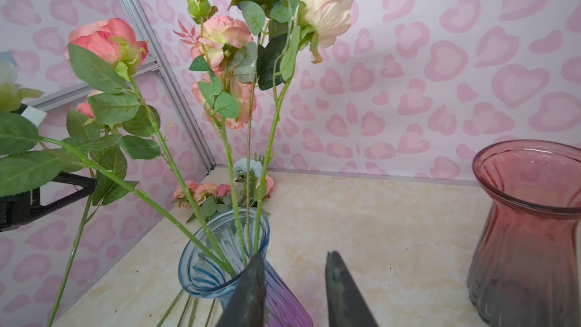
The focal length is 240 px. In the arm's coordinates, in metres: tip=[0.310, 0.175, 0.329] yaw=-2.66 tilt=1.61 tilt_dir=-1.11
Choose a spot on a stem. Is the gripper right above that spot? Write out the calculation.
Stem: at (62, 144)
Spot straight below the gripper: below the picture
Gap right in the picture ≈ -0.211 m
Gap up in the picture ≈ 0.138 m
Picture right, in the arm's axes = (cos(yaw), sin(yaw)) = (cos(-2.66), sin(-2.66)) = (-0.886, -0.463)
Picture up, in the arm's axes = (-sin(yaw), cos(yaw)) = (0.463, -0.886)
Move = gap right × picture right + gap up × picture up = -0.211 × (-0.886, -0.463) + 0.138 × (0.463, -0.886) = (0.251, -0.025) m
New position = tip + move = (0.310, 0.175) + (0.251, -0.025) = (0.561, 0.150) m
Distance to move = √(0.251² + (-0.025)²) = 0.252 m
Lined up (within 0.02 m)? 0.252 ≥ 0.02, so no
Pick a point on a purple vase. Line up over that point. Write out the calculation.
Purple vase: at (206, 280)
Spot straight below the gripper: below the picture
Gap right in the picture ≈ -0.132 m
Gap up in the picture ≈ 0.107 m
Picture right, in the arm's axes = (cos(yaw), sin(yaw)) = (cos(-2.66), sin(-2.66)) = (-0.886, -0.463)
Picture up, in the arm's axes = (-sin(yaw), cos(yaw)) = (0.463, -0.886)
Move = gap right × picture right + gap up × picture up = -0.132 × (-0.886, -0.463) + 0.107 × (0.463, -0.886) = (0.166, -0.034) m
New position = tip + move = (0.310, 0.175) + (0.166, -0.034) = (0.476, 0.141) m
Distance to move = √(0.166² + (-0.034)²) = 0.169 m
Already lined up (within 0.02 m)? 0.169 ≥ 0.02, so no
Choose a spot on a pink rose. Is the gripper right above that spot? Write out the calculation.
Pink rose: at (225, 30)
Spot straight below the gripper: below the picture
Gap right in the picture ≈ -0.050 m
Gap up in the picture ≈ 0.227 m
Picture right, in the arm's axes = (cos(yaw), sin(yaw)) = (cos(-2.66), sin(-2.66)) = (-0.886, -0.463)
Picture up, in the arm's axes = (-sin(yaw), cos(yaw)) = (0.463, -0.886)
Move = gap right × picture right + gap up × picture up = -0.050 × (-0.886, -0.463) + 0.227 × (0.463, -0.886) = (0.149, -0.178) m
New position = tip + move = (0.310, 0.175) + (0.149, -0.178) = (0.459, -0.003) m
Distance to move = √(0.149² + (-0.178)²) = 0.232 m
Lined up (within 0.02 m)? 0.232 ≥ 0.02, so no
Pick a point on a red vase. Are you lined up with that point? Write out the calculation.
Red vase: at (548, 184)
Spot straight below the gripper: below the picture
Gap right in the picture ≈ 0.228 m
Gap up in the picture ≈ 0.128 m
Picture right, in the arm's axes = (cos(yaw), sin(yaw)) = (cos(-2.66), sin(-2.66)) = (-0.886, -0.463)
Picture up, in the arm's axes = (-sin(yaw), cos(yaw)) = (0.463, -0.886)
Move = gap right × picture right + gap up × picture up = 0.228 × (-0.886, -0.463) + 0.128 × (0.463, -0.886) = (-0.143, -0.219) m
New position = tip + move = (0.310, 0.175) + (-0.143, -0.219) = (0.167, -0.044) m
Distance to move = √((-0.143)² + (-0.219)²) = 0.262 m
Lined up (within 0.02 m)? 0.262 ≥ 0.02, so no
